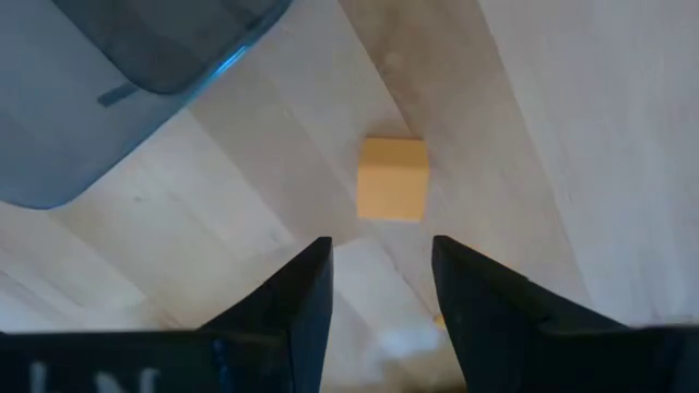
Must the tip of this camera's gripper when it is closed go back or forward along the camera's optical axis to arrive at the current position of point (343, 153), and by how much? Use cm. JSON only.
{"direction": "forward", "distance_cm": 7.3}

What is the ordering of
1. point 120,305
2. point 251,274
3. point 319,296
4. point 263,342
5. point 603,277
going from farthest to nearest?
point 120,305
point 251,274
point 603,277
point 319,296
point 263,342

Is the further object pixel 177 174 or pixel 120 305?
pixel 120 305

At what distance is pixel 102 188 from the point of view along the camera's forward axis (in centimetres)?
21.7

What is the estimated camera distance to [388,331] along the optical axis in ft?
0.820

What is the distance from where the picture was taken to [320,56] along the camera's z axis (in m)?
0.158

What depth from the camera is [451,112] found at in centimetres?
16.4

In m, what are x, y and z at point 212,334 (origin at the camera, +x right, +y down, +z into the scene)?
(-0.014, 0.014, 0.035)

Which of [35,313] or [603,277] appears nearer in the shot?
[603,277]

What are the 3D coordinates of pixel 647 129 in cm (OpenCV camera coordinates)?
(13.2, -3.0, 15.5)

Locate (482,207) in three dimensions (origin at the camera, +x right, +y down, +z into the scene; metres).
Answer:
(0.071, 0.006, 0.188)

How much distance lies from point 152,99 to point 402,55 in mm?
124

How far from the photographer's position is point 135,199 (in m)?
0.217

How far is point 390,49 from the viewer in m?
0.153

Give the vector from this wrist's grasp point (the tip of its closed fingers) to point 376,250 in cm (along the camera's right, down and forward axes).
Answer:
(0.6, 1.4, 10.4)

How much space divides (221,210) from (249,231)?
0.021 m

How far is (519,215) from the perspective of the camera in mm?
187

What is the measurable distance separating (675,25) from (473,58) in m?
0.073

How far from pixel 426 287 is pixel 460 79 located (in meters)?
0.128

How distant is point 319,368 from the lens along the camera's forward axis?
8.8 cm

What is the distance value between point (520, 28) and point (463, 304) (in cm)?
11.7

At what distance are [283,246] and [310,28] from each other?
0.126 metres

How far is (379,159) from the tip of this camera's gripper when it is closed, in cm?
6.0

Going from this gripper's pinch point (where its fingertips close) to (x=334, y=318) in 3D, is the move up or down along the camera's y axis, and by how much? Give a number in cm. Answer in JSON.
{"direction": "down", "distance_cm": 6.7}

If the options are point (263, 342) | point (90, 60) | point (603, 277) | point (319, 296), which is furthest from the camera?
point (603, 277)

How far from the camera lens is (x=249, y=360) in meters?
0.042

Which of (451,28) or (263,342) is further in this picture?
(451,28)
